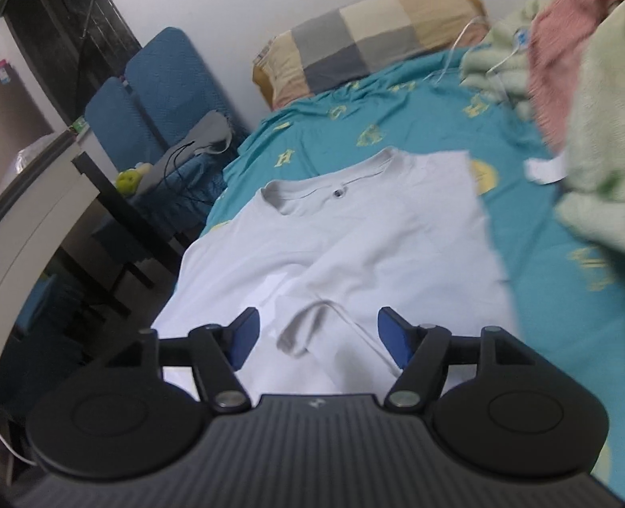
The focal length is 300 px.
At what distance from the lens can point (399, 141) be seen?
16.61 inches

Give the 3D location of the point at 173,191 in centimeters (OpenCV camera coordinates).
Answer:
(-48.7, -21.3, 94.6)

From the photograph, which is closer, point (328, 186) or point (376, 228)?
point (376, 228)

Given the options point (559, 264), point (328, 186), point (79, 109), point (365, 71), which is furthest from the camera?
point (79, 109)

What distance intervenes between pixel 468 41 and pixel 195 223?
3.584 ft

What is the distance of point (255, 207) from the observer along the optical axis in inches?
17.10

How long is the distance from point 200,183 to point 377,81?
2.129ft

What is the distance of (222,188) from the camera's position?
3.165ft

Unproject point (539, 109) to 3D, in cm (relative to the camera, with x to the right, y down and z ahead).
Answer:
(32.0, -20.1, 29.2)

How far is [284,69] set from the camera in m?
0.785

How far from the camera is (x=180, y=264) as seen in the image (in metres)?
0.877

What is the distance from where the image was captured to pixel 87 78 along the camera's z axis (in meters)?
1.089

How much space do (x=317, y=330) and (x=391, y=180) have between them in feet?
0.660

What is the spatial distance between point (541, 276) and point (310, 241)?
0.243 meters

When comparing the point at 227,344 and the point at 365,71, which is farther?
the point at 365,71

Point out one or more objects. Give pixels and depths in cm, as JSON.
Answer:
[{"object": "folded sleeve", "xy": [309, 327], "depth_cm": 25.3}]

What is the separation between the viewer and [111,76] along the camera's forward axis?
1098 mm

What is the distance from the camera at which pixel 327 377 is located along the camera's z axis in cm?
21.4
